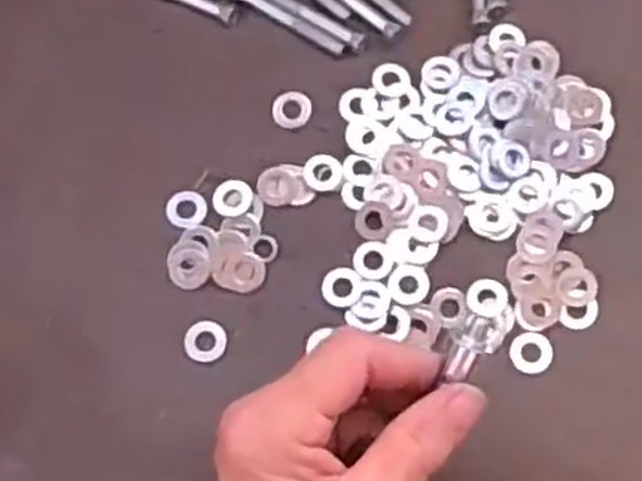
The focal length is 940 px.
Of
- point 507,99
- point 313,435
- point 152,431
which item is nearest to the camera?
point 313,435

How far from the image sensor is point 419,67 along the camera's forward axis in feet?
1.353

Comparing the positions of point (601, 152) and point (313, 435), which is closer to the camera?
point (313, 435)

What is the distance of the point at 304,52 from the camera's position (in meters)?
0.414

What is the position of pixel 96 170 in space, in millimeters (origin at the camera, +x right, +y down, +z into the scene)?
(-95, -30, 404)

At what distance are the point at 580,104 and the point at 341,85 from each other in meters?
0.103

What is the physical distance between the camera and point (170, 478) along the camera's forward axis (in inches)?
14.19

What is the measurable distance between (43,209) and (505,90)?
20.3 centimetres

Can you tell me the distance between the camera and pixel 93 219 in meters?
0.396

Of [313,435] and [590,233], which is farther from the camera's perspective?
[590,233]

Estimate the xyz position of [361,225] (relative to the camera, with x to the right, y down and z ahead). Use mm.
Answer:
(17, -6, 393)

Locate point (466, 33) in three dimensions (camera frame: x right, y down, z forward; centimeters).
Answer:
(6.6, -9.2, 41.8)

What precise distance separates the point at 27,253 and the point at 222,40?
12.5 cm

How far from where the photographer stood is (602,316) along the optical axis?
377mm

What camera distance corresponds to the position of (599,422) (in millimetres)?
367

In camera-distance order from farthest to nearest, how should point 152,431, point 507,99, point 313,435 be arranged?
point 507,99, point 152,431, point 313,435

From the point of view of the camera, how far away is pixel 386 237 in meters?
0.391

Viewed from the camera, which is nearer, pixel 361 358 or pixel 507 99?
pixel 361 358

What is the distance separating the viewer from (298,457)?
11.48 inches

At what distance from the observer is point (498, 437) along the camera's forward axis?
1.218ft

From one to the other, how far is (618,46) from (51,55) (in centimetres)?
25.0

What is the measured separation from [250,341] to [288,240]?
0.149 ft

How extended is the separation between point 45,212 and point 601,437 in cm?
24.5
